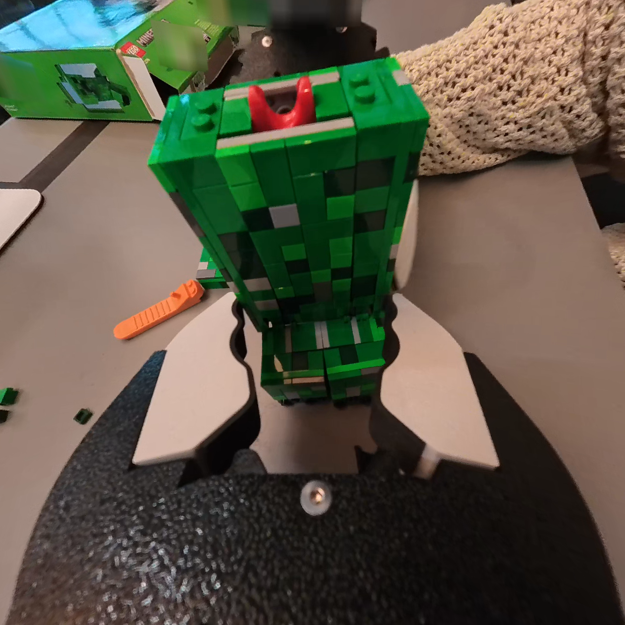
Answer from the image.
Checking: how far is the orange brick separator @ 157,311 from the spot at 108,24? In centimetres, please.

About 41.6 centimeters.

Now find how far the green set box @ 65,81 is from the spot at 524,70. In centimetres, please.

About 51.4 centimeters.

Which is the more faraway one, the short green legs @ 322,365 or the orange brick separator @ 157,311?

The orange brick separator.

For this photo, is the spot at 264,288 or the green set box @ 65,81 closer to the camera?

The spot at 264,288.

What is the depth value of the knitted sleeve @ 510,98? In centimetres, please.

About 21.4 centimeters.

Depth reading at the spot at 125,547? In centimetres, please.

About 4.3 centimeters.

